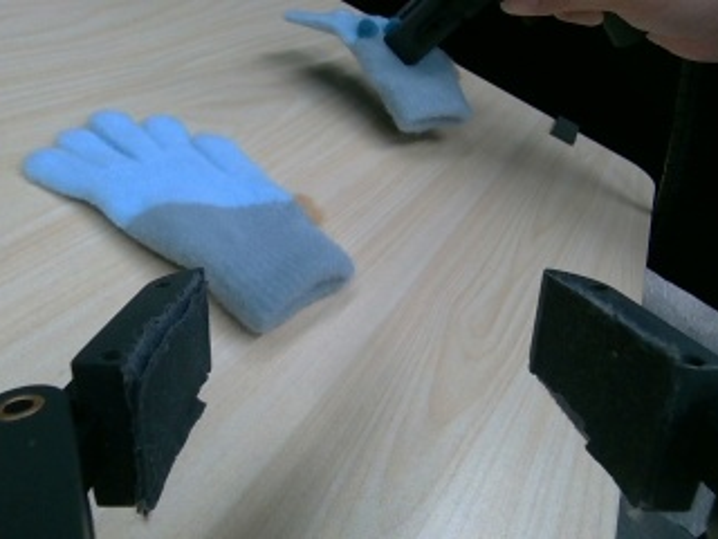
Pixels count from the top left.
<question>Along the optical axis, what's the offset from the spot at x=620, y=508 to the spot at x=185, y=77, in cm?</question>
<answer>10.1 cm</answer>
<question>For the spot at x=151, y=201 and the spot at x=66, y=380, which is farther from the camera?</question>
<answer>the spot at x=151, y=201</answer>
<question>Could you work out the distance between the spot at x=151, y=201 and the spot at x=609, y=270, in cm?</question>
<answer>24.6 cm</answer>
